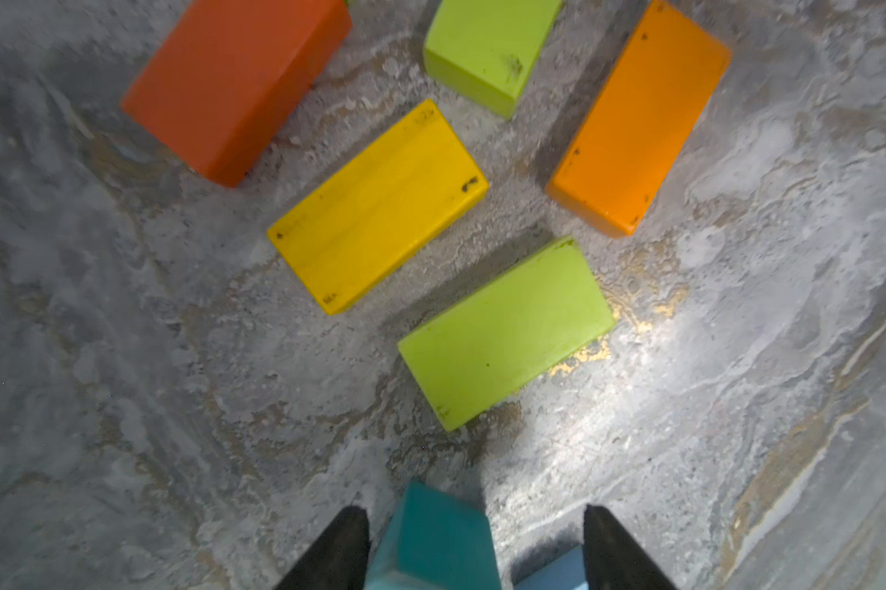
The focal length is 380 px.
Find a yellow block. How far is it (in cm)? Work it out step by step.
Position in the image: (412, 182)
Edges: (298, 275), (460, 143)
Size in pixels = √((460 - 298)² + (275 - 143)²) = 209 px
Actual size ≈ 5.8 cm
Distance = focal length · actual size / size in pixels = 380 · 5.8 / 209 = 10.5 cm
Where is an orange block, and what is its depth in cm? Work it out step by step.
Position in the image: (669, 68)
Edges: (597, 97), (682, 144)
Size in pixels = √((682 - 597)² + (144 - 97)²) = 97 px
Actual size ≈ 2.8 cm
Distance = focal length · actual size / size in pixels = 380 · 2.8 / 97 = 11.0 cm
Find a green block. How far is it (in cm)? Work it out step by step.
Position in the image: (494, 341)
Edges: (421, 388), (594, 278)
Size in pixels = √((594 - 421)² + (388 - 278)²) = 205 px
Actual size ≈ 5.9 cm
Distance = focal length · actual size / size in pixels = 380 · 5.9 / 205 = 10.9 cm
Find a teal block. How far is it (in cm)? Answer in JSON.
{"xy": [435, 574], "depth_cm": 9.6}
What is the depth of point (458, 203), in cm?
10.8
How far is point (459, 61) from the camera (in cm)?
10.3
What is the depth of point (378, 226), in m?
0.11
